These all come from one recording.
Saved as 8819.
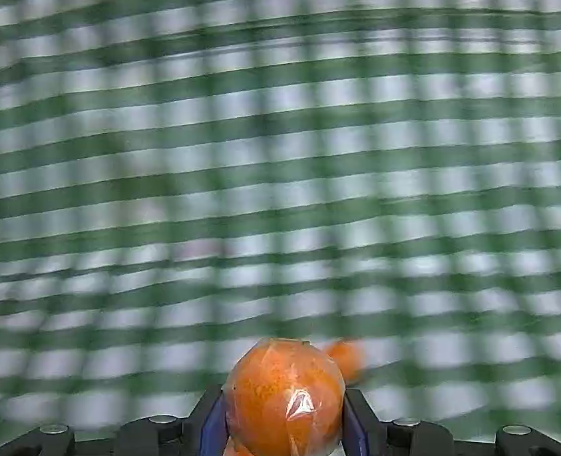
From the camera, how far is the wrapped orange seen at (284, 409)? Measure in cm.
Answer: Approximately 12.0 centimetres.
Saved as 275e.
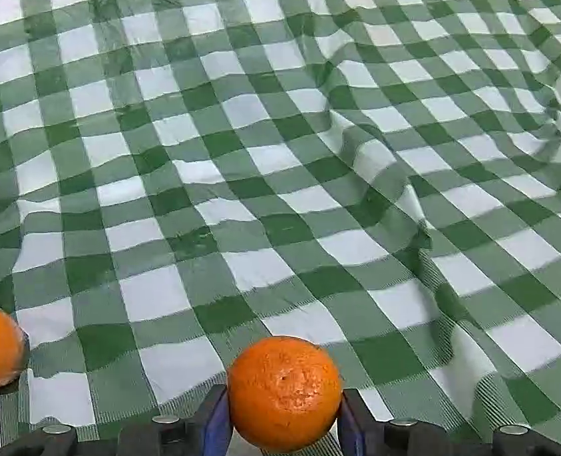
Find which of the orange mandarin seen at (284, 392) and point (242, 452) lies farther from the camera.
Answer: That would be point (242, 452).
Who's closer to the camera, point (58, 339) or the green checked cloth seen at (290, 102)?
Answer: Point (58, 339) is nearer the lens.
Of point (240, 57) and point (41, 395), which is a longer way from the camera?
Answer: Point (240, 57), by depth.
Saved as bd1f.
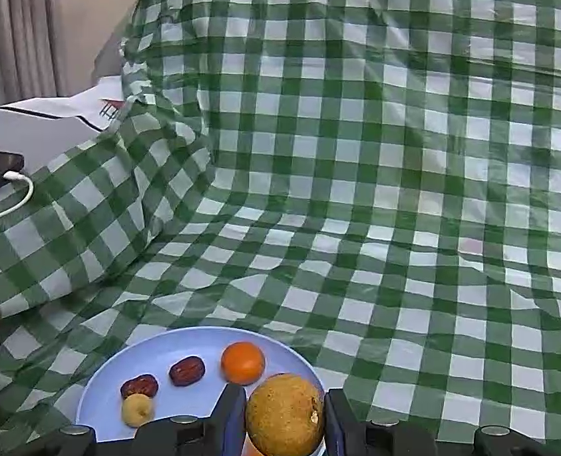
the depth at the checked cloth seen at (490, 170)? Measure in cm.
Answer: The depth is 62.9 centimetres.
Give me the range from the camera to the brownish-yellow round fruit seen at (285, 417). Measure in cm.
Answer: Roughly 12.3 centimetres from the viewpoint.
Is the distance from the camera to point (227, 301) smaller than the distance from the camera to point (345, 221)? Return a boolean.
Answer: True
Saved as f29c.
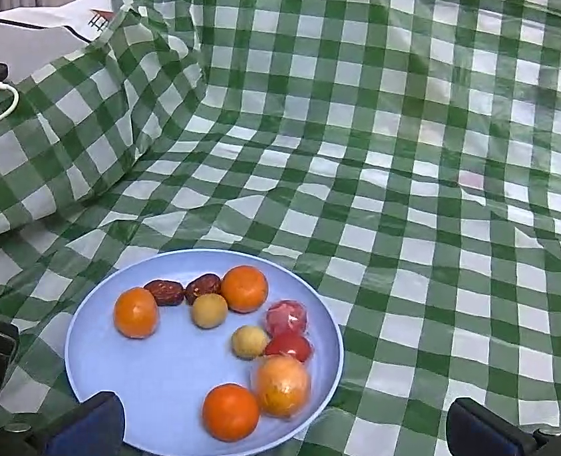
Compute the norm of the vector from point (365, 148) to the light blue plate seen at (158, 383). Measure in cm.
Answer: approx 42.6 centimetres
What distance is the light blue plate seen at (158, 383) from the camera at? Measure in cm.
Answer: It's roughly 32.8 centimetres from the lens.
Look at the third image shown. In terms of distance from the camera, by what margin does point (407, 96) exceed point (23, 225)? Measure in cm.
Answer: My estimate is 21.2 centimetres.
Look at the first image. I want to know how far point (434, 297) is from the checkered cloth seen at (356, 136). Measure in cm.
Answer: ~21.7 centimetres
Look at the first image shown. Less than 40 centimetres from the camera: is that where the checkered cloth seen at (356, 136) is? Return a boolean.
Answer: False
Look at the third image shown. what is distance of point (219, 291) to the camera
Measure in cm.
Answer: Somewhere near 52.1 centimetres.
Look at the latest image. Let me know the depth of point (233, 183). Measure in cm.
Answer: Roughly 55.5 centimetres.
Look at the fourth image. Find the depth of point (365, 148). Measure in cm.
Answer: About 64.1 centimetres from the camera.
